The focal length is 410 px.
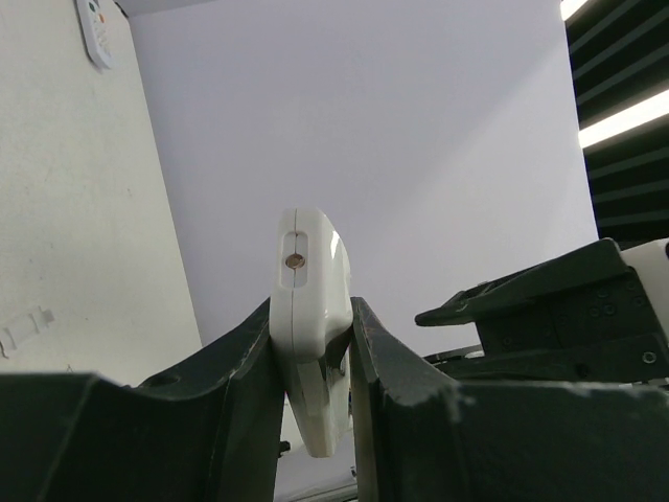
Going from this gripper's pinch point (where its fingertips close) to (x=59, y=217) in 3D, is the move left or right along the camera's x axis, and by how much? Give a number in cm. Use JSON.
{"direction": "left", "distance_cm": 27.0}

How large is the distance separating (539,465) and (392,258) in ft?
2.711

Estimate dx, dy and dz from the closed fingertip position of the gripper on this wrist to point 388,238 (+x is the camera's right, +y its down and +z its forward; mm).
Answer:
(120, -52, 700)

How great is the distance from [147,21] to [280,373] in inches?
37.99

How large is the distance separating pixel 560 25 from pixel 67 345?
1082 mm

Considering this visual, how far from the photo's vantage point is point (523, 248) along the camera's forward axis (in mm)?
867

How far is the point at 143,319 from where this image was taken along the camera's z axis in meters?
0.552

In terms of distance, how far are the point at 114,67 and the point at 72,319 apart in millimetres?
471

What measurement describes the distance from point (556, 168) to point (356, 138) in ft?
1.433

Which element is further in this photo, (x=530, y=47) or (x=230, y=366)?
(x=530, y=47)

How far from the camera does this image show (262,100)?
0.844 metres

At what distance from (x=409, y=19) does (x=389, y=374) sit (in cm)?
96.3

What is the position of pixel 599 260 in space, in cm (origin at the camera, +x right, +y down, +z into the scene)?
(15.0, 0.3, 22.8)

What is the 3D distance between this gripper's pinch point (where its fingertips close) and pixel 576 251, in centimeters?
17.2

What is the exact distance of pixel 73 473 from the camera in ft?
0.108

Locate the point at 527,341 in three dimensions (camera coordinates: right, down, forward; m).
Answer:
(0.115, 0.051, 0.242)

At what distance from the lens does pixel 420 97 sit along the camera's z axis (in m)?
0.864

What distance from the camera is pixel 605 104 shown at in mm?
2685

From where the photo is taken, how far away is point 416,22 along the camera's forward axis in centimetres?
87.0

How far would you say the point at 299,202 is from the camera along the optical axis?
0.840 metres

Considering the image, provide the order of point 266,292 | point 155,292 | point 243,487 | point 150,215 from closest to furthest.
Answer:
1. point 243,487
2. point 155,292
3. point 150,215
4. point 266,292

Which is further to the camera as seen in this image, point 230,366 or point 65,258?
point 65,258

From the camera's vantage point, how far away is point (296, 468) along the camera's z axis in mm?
794

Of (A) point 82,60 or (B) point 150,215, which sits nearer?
(A) point 82,60

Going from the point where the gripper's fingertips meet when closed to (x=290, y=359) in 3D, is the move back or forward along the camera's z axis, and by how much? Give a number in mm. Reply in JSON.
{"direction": "back", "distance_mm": 45}

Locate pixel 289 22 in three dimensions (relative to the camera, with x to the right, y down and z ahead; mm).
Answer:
(-91, -488, 854)

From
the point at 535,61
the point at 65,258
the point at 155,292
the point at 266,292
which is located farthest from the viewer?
the point at 535,61
